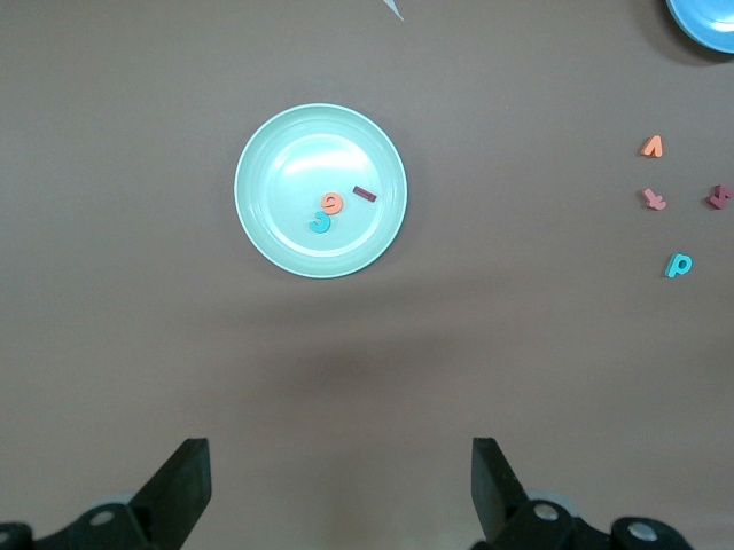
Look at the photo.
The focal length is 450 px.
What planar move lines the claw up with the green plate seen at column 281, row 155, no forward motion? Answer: To line the gripper up with the green plate seen at column 281, row 155, it should move 3.7 inches left and 6.9 inches up.
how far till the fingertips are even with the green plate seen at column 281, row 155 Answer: Along where the gripper points, the separation between its tips and the green plate seen at column 281, row 155 is 14.4 inches.
